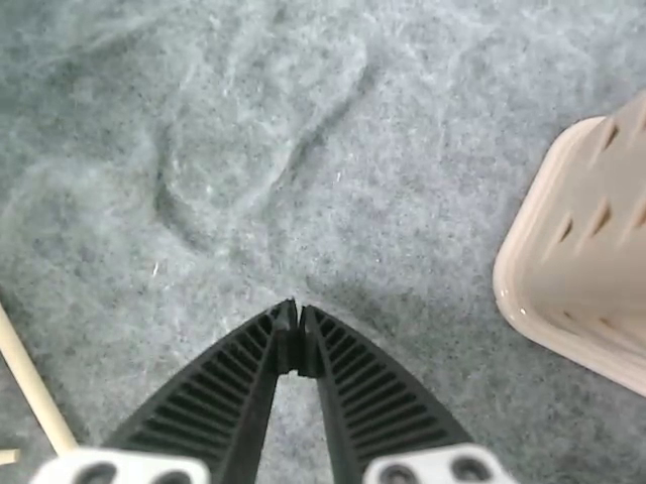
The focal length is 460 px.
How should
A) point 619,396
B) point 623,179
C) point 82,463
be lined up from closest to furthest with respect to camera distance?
1. point 82,463
2. point 623,179
3. point 619,396

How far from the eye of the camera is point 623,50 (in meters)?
0.143

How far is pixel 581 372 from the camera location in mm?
135

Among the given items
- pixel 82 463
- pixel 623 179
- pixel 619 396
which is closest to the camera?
pixel 82 463

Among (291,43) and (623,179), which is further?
(291,43)

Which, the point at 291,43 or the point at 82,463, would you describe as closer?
the point at 82,463

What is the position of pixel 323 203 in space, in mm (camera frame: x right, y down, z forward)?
(2, -11, 144)

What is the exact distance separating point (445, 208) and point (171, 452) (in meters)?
0.102

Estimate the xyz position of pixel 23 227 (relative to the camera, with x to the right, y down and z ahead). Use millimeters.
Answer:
(-93, -3, 146)

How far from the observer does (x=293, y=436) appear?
0.450 feet

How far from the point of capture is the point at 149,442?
0.078 metres

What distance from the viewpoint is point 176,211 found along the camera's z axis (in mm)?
144

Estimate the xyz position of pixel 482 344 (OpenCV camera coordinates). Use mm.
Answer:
(49, 32, 137)

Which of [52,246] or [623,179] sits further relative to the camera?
[52,246]

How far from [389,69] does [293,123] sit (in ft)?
0.115

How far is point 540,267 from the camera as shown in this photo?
12.2 cm

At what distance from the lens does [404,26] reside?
0.147 meters

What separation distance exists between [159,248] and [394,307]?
0.246ft

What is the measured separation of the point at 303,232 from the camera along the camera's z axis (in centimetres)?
14.3

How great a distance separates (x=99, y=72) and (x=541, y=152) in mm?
143

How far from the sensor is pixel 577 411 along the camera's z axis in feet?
0.441

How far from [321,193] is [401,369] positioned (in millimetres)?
65

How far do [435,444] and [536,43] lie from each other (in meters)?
0.126
